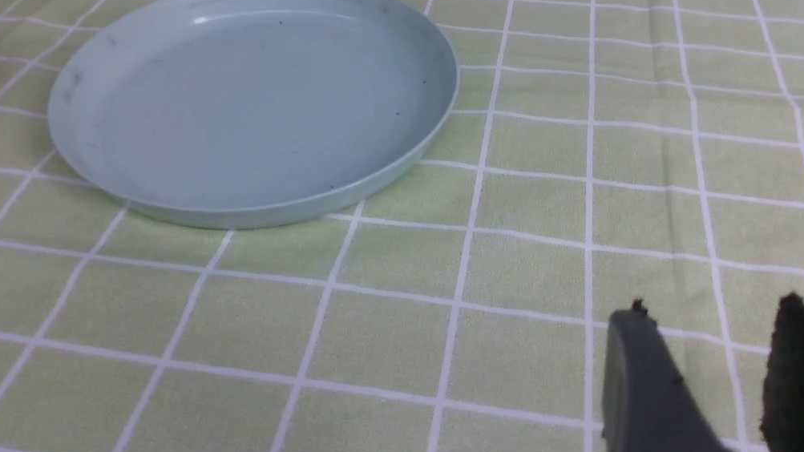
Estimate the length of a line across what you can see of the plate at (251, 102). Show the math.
True size ≈ 18.2 cm
Opposite edges: (49, 125), (458, 82)
Size in pixels = √((458 - 49)² + (125 - 82)²) = 411 px
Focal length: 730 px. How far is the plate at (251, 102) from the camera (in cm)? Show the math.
Distance = focal length · true size / size in pixels = 730 · 18.2 / 411 = 32.3 cm
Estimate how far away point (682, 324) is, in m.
0.260
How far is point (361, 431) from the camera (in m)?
0.230
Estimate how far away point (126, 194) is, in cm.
29.5
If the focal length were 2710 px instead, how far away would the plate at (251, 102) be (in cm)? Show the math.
Distance = focal length · true size / size in pixels = 2710 · 18.2 / 411 = 120.0 cm
